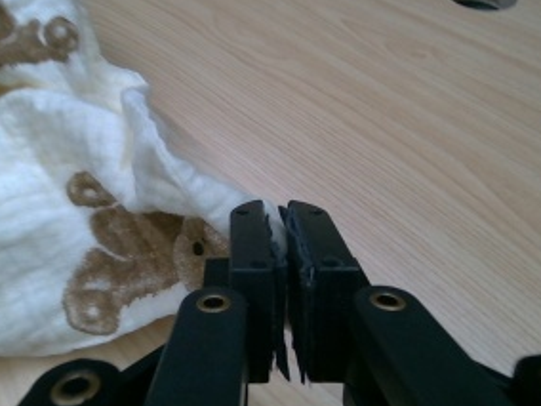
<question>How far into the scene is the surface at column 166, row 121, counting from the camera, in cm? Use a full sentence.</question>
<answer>The surface at column 166, row 121 is at a depth of 23.5cm.</answer>
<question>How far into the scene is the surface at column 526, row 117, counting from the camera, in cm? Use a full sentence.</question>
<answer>The surface at column 526, row 117 is at a depth of 24.1cm.</answer>
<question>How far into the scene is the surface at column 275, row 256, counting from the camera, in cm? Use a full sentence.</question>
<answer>The surface at column 275, row 256 is at a depth of 8.4cm.</answer>
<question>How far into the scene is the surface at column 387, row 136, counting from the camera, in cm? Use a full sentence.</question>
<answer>The surface at column 387, row 136 is at a depth of 22.9cm.</answer>
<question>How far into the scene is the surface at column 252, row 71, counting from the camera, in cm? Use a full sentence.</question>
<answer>The surface at column 252, row 71 is at a depth of 26.3cm.</answer>
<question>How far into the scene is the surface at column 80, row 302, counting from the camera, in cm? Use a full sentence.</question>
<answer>The surface at column 80, row 302 is at a depth of 13.1cm.</answer>
